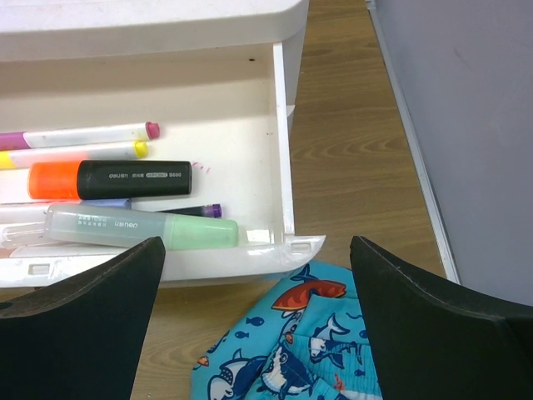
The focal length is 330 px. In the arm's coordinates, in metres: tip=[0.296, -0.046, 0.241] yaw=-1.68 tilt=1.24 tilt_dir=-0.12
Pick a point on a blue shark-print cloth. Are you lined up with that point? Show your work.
Blue shark-print cloth: at (301, 346)
Going straight down, the gripper lands at: (255, 248)
Gap right in the picture ≈ 0.040 m
Gap up in the picture ≈ -0.053 m
Picture right, in the arm's axes = (cos(yaw), sin(yaw)) = (cos(-1.68), sin(-1.68)) = (-0.109, -0.994)
Picture up, in the arm's axes = (-sin(yaw), cos(yaw)) = (0.994, -0.109)
Move = gap right × picture right + gap up × picture up = 0.040 × (-0.109, -0.994) + (-0.053) × (0.994, -0.109) = (-0.057, -0.034) m
New position = tip + move = (0.296, -0.046) + (-0.057, -0.034) = (0.239, -0.080) m
Length of the move = √((-0.057)² + (-0.034)²) = 0.066 m
Lined up (within 0.02 m)? 0.066 ≥ 0.02, so no
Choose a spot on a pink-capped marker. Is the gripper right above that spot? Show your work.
Pink-capped marker: at (146, 131)
Going straight down, the gripper lands at: (255, 248)
Gap right in the picture ≈ -0.079 m
Gap up in the picture ≈ 0.097 m
Picture right, in the arm's axes = (cos(yaw), sin(yaw)) = (cos(-1.68), sin(-1.68)) = (-0.109, -0.994)
Picture up, in the arm's axes = (-sin(yaw), cos(yaw)) = (0.994, -0.109)
Move = gap right × picture right + gap up × picture up = -0.079 × (-0.109, -0.994) + 0.097 × (0.994, -0.109) = (0.105, 0.068) m
New position = tip + move = (0.296, -0.046) + (0.105, 0.068) = (0.401, 0.022) m
Length of the move = √(0.105² + 0.068²) = 0.125 m
Lined up (within 0.02 m)? 0.125 ≥ 0.02, so no
